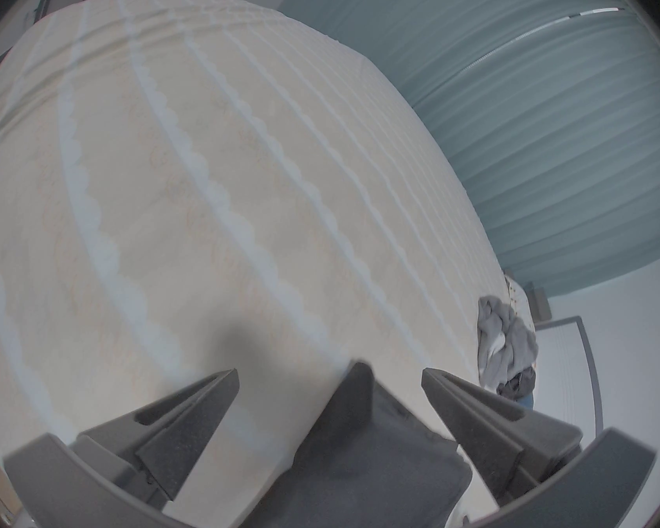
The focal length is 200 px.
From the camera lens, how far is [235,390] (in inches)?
3.34

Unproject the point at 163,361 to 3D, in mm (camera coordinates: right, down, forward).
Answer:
(-83, 48, 77)

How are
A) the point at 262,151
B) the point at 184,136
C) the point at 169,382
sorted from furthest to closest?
1. the point at 262,151
2. the point at 184,136
3. the point at 169,382

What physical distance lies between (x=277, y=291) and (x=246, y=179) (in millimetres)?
87

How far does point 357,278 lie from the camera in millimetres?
179

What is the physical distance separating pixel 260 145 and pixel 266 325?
15.0cm

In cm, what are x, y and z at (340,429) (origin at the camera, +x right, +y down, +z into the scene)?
(0.7, 10.6, 10.7)

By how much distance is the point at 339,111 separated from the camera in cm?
28.1

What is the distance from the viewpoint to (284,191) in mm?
160

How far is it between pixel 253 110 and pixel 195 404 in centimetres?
23.5

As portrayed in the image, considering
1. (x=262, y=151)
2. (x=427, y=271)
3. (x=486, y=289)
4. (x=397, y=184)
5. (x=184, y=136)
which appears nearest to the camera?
(x=184, y=136)

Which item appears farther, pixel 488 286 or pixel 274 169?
pixel 488 286

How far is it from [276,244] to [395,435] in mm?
177

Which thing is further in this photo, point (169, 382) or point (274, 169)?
point (274, 169)

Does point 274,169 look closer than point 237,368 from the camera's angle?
No

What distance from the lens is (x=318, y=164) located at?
0.199m

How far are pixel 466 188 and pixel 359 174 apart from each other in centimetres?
134.2

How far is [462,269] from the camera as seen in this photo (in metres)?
0.395

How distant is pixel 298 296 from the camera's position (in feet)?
0.451

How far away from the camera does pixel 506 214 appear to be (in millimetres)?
1086

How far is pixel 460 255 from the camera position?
42.1 centimetres

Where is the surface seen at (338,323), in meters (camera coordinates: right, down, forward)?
(0.006, 0.045, 0.150)

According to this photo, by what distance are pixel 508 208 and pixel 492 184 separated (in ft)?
0.644
